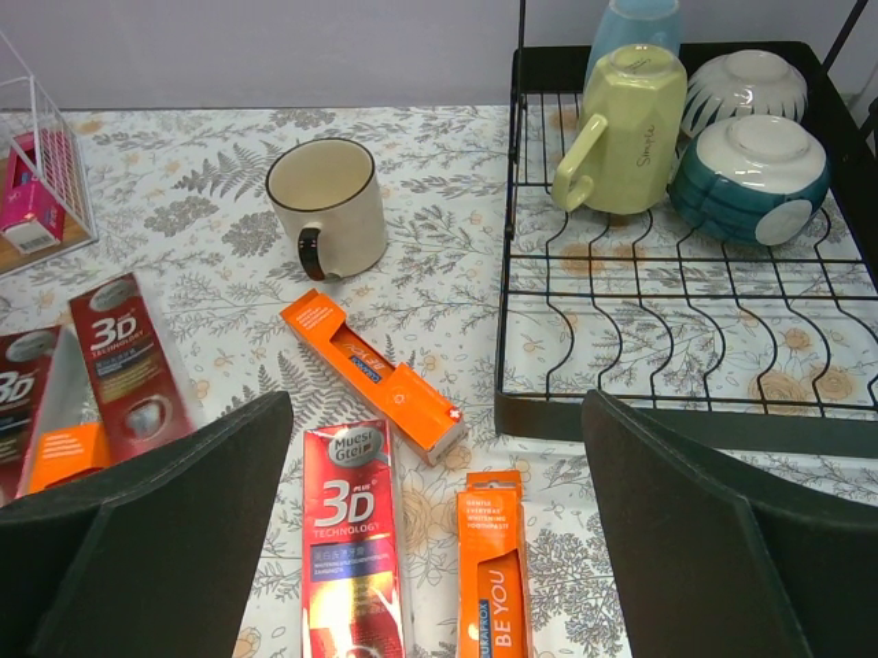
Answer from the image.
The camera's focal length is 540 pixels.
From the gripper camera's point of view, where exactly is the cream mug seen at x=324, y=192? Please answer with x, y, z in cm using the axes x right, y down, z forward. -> (-9.9, -12.2, 46.1)
